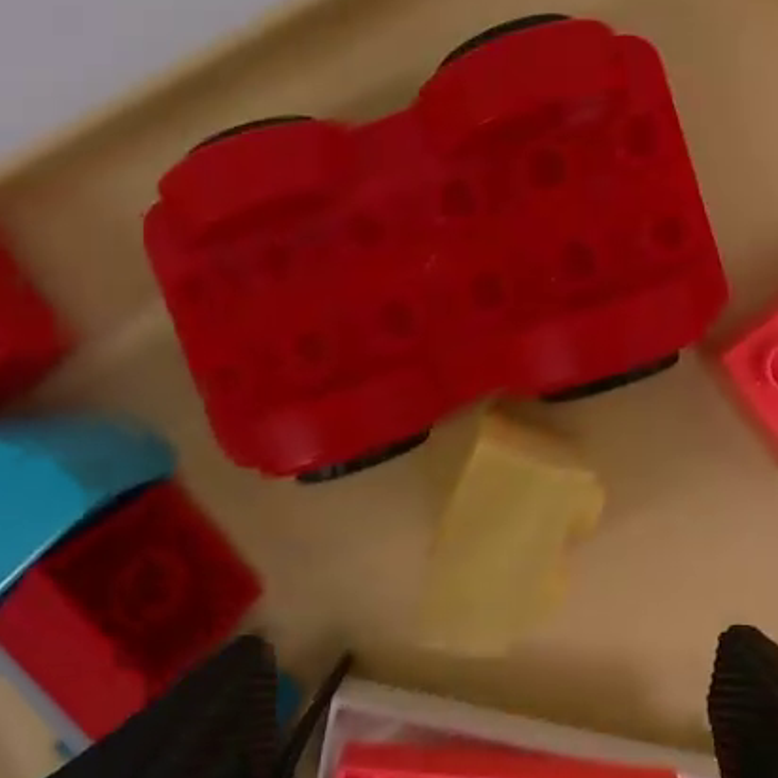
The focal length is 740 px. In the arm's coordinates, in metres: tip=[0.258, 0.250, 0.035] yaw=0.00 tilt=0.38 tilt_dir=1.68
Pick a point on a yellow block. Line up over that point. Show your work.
Yellow block: pixel (524, 501)
Going straight down, the gripper lands at: (506, 560)
Error right in the image ~ 0.003 m
Error up in the image ~ 0.012 m
Image right, in the arm's axes = (cos(yaw), sin(yaw)) = (cos(0.00), sin(0.00)) = (1.000, 0.000)
Image up, in the arm's axes = (-sin(yaw), cos(yaw)) = (0.000, 1.000)
Move = error right * image right + error up * image up = 0.003 * (1.000, 0.000) + 0.012 * (0.000, 1.000) = (0.003, 0.012) m
Goal = tip + move = (0.258, 0.250) + (0.003, 0.012) = (0.261, 0.262) m
Length of the move = sqrt(0.003**2 + 0.012**2) = 0.012 m
Lined up already (within 0.02 m)? 0.012 < 0.02, so yes
